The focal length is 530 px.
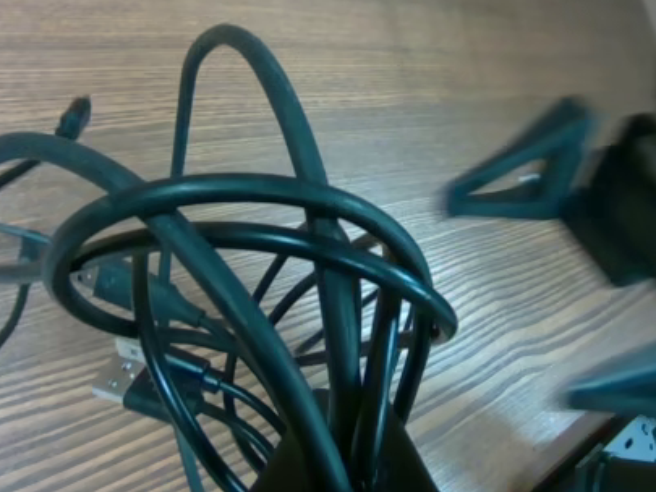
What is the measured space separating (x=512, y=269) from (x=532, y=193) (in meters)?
0.249

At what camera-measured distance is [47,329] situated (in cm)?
27.8

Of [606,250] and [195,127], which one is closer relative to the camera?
[606,250]

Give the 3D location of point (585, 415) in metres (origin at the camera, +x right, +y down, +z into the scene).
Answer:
(0.249, 0.163, 0.498)

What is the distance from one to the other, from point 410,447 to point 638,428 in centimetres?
53.1

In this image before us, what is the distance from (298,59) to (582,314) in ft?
1.239

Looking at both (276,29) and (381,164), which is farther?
(381,164)

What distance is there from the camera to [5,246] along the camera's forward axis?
10.84 inches

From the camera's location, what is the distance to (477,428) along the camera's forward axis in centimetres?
42.0

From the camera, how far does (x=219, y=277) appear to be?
0.249 feet

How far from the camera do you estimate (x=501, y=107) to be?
1.728 feet

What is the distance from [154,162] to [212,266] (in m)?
0.271

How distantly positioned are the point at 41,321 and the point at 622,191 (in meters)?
0.290

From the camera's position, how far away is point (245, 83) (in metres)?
0.371

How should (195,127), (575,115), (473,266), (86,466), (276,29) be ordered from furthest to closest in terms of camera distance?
(473,266) > (276,29) > (195,127) > (86,466) > (575,115)

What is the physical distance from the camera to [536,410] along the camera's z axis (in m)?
0.462

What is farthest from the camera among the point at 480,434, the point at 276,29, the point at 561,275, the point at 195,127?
the point at 561,275

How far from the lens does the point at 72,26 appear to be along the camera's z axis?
31.6 cm

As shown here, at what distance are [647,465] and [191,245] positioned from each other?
470 mm

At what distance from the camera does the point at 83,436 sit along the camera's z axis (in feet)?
0.909

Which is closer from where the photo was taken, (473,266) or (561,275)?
(473,266)

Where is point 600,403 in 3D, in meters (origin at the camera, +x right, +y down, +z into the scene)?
(0.090, 0.052, 0.170)

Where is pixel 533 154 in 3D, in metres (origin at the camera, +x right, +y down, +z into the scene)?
(0.089, -0.040, 0.222)
